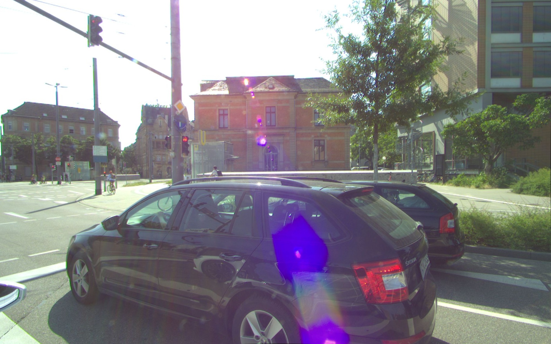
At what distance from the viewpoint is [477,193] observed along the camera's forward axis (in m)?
17.2

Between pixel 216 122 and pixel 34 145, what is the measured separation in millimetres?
53685

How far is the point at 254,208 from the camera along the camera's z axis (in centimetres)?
389

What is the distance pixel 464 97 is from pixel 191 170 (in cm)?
2464

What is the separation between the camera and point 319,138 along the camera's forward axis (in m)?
35.9

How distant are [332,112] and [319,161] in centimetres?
2690

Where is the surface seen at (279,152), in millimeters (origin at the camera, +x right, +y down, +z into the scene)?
(420, -3052, 35372)

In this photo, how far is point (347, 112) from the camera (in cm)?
746

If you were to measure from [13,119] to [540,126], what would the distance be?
96.9m

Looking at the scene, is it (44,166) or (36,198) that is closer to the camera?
(36,198)

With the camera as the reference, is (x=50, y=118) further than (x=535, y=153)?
Yes

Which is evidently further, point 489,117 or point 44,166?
point 44,166

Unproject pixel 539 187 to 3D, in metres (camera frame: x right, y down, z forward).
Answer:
(13.71, 0.51, 14.67)

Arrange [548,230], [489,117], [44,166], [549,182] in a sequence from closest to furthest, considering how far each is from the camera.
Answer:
[548,230]
[549,182]
[489,117]
[44,166]

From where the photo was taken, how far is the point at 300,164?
36.1m

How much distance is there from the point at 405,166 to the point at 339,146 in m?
10.3

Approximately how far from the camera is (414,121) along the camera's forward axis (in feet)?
25.8

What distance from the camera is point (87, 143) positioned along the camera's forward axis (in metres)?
72.7

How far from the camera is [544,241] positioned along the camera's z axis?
17.8 feet

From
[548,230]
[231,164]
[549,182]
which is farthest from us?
[231,164]

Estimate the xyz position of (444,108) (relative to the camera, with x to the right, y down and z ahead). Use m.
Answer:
(3.81, -1.49, 6.36)

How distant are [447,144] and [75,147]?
273 feet

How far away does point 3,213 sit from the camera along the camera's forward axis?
11978 millimetres
